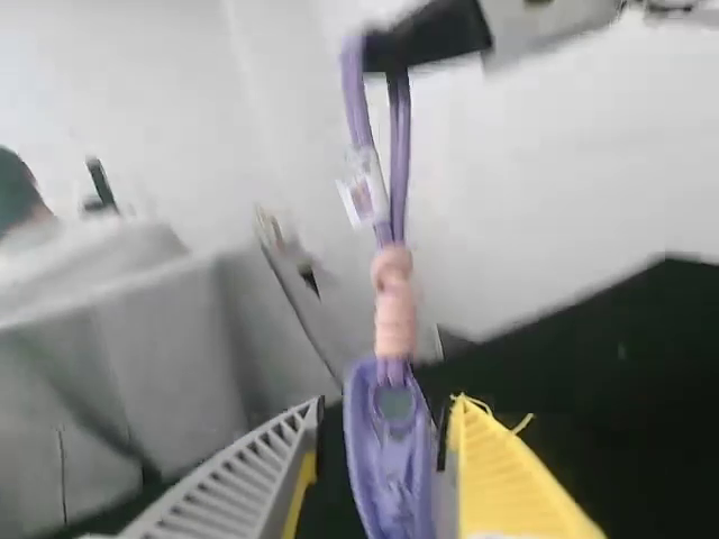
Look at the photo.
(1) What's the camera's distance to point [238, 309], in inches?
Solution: 28.9
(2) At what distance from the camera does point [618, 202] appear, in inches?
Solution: 41.3
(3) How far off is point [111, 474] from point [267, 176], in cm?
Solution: 165.5
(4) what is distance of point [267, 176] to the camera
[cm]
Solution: 219.1
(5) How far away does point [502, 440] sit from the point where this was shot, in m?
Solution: 0.102
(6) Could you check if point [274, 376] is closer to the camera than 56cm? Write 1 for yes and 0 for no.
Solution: 0
